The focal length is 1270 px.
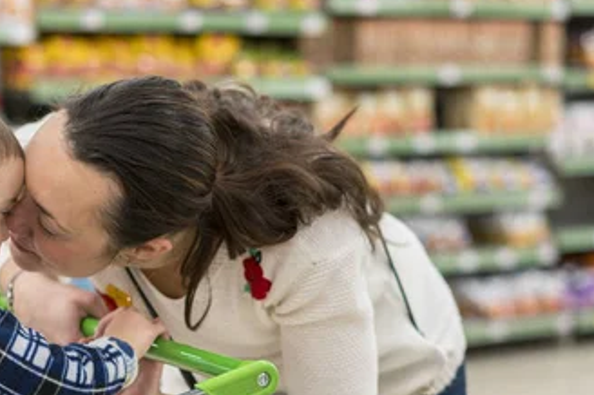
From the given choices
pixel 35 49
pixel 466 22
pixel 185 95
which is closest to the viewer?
pixel 185 95

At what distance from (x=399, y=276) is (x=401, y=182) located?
343 centimetres

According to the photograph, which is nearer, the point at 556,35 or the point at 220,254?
the point at 220,254

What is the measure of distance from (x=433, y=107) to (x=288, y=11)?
1.17 meters

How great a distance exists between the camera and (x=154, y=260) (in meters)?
1.64

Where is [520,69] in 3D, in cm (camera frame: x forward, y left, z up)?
(568, -98, 56)

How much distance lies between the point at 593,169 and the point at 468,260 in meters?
0.84

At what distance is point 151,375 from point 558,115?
4.38 meters

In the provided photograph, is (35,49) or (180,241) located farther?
(35,49)

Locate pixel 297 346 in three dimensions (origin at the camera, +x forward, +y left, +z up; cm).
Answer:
(173, 0, -20)

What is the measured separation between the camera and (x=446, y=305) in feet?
6.92

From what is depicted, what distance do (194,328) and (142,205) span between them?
1.15ft

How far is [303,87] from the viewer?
498cm

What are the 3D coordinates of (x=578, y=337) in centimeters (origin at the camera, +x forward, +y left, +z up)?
(611, -132, -66)

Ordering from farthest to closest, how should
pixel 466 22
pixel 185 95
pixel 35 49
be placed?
pixel 466 22 > pixel 35 49 > pixel 185 95

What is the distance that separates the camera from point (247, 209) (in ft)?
5.42

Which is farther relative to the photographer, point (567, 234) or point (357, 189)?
point (567, 234)

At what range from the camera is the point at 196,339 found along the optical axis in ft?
6.17

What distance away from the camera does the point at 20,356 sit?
53.9 inches

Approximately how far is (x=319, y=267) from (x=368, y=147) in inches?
142

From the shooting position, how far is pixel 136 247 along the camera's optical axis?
158cm

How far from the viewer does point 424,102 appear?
552 centimetres

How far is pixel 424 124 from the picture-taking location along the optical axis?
551cm
